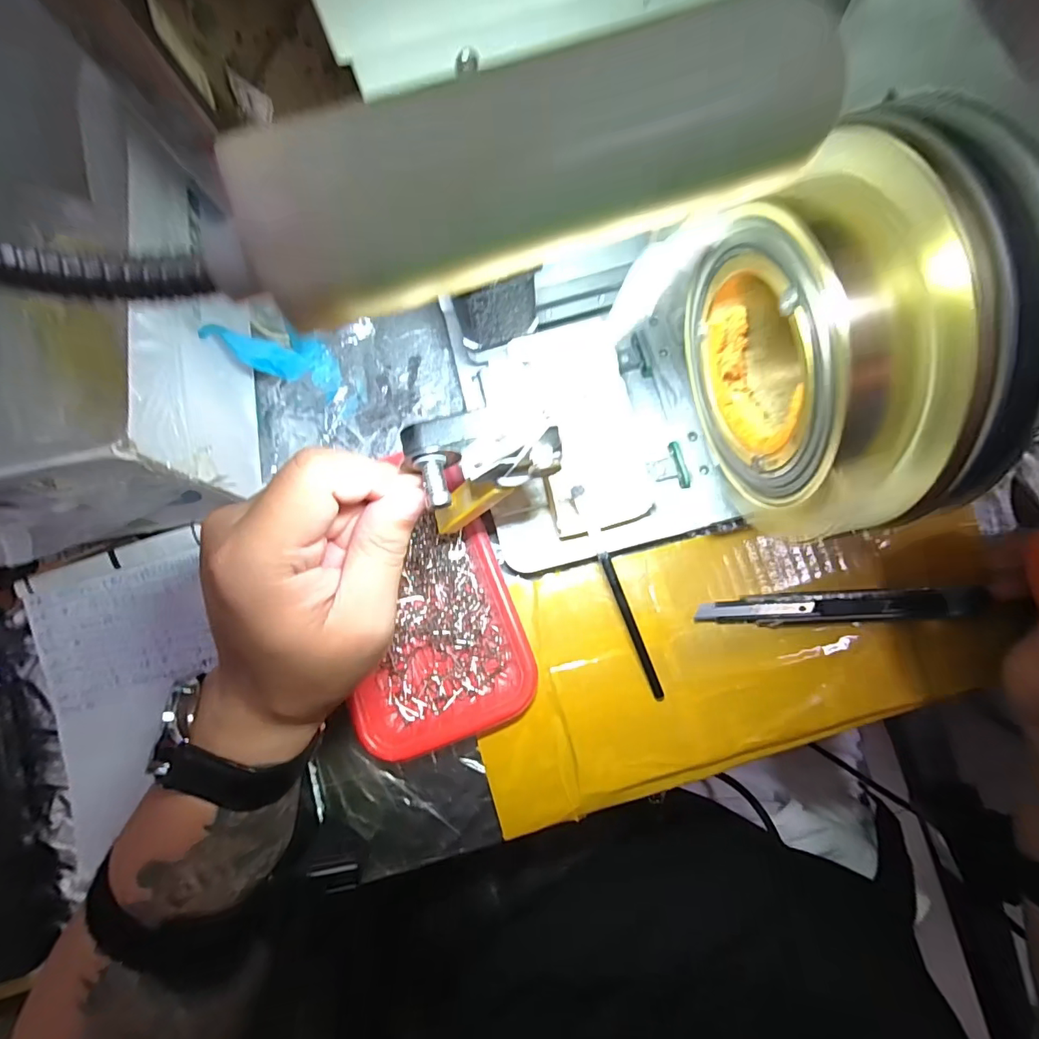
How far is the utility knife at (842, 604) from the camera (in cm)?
27.7
